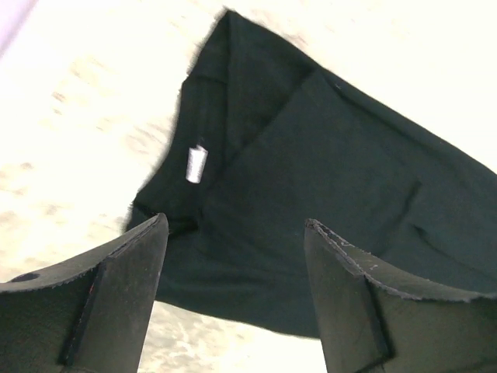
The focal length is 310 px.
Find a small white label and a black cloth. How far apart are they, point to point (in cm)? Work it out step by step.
Small white label: pixel (197, 157), depth ≈ 29.2 cm
Black cloth: pixel (303, 148), depth ≈ 31.4 cm
Offset across the image ≈ 10.6 cm
Depth offset = 31.4 - 29.2 = 2.2 cm
Total distance = √(offset across the image² + depth offset²) = √(10.6² + 2.2²) = 10.8 cm
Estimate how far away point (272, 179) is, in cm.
31.6
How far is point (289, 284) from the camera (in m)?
0.35
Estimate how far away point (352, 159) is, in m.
0.33
